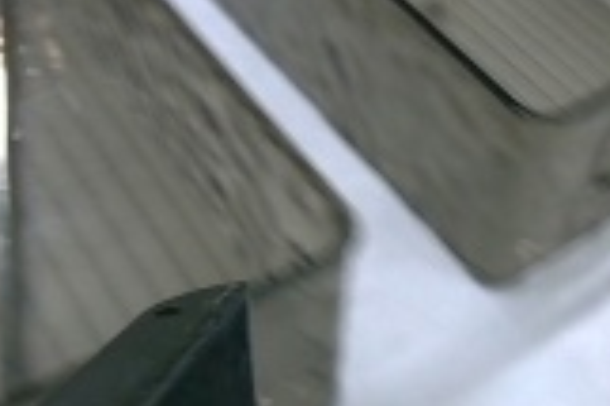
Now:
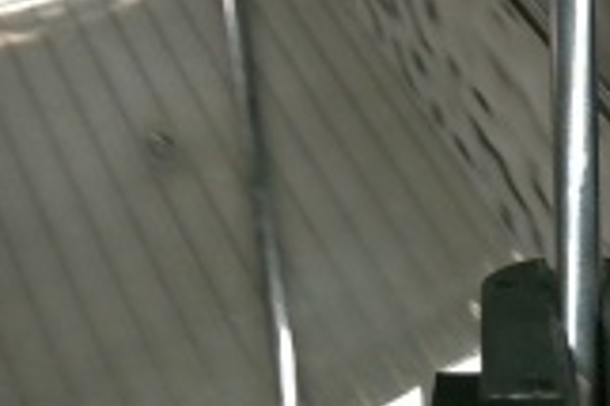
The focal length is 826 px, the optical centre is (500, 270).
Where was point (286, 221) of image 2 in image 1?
[32, 267]
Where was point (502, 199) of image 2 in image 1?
[238, 237]
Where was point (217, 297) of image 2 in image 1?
out of view
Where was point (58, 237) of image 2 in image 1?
out of view
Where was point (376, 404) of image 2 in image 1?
out of view
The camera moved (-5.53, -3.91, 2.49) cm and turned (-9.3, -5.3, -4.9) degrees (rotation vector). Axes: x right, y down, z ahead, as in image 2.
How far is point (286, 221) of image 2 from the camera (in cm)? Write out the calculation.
In image 1: (32, 267)
Lens distortion: small
Without the rotation = (32, 267) rotated by (9.3, 5.3, 4.9) degrees = (129, 99)
Shift in x = 129 − 286 = -157 px
Pixels from centre = 129 − 500 = -371 px
Depth = (focal length × move right − pixels from centre × move ahead) ÷ shift = (826 × (-5.53) − (-371) × 2.49) ÷ (-157) = (-4567.78 − (-923.79)) ÷ (-157) = -3643.99 ÷ (-157) = 23.2 cm
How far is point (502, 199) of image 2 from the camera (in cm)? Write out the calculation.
In image 1: (238, 237)
Lens distortion: small
Without the rotation = (238, 237) rotated by (9.3, 5.3, 4.9) degrees = (325, 84)
Shift in x = 325 − 502 = -177 px
Pixels from centre = 325 − 500 = -175 px
Depth = (focal length × move right − pixels from centre × move ahead) ÷ shift = (826 × (-5.53) − (-175) × 2.49) ÷ (-177) = (-4567.78 − (-435.75)) ÷ (-177) = -4132.03 ÷ (-177) = 23.3 cm
